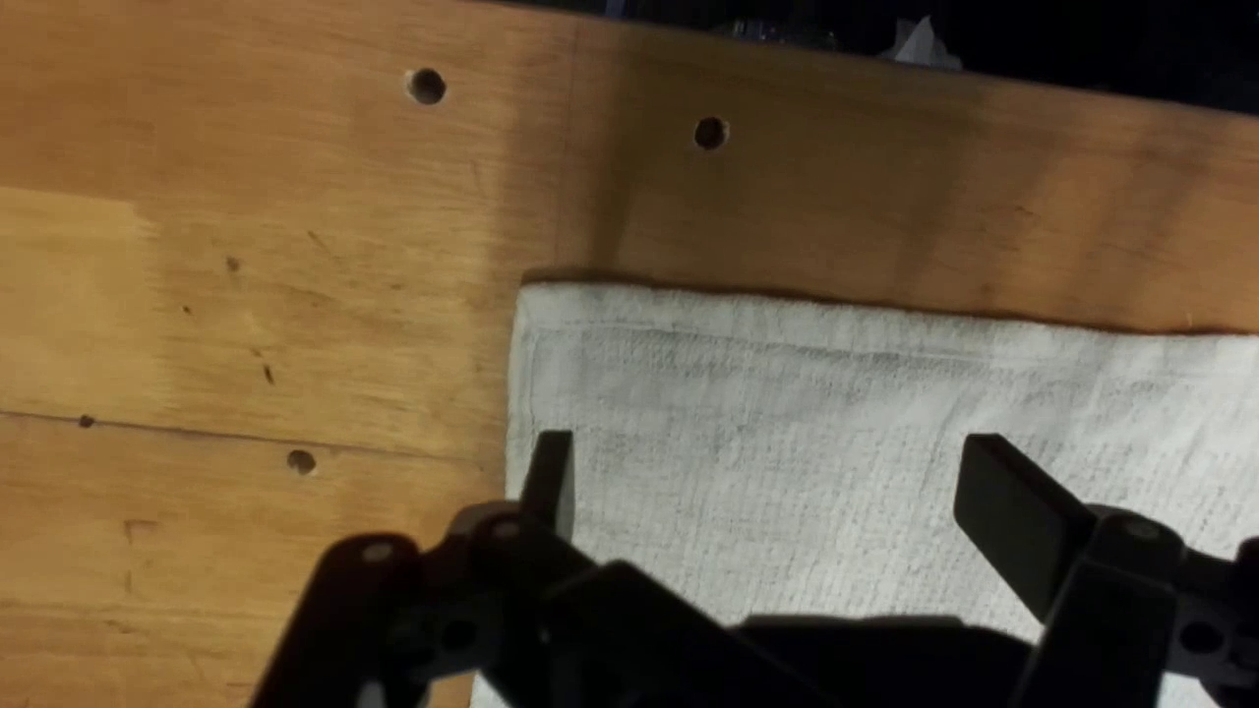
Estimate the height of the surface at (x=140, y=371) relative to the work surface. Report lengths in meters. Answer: 0.000
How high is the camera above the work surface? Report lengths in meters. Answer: 0.213
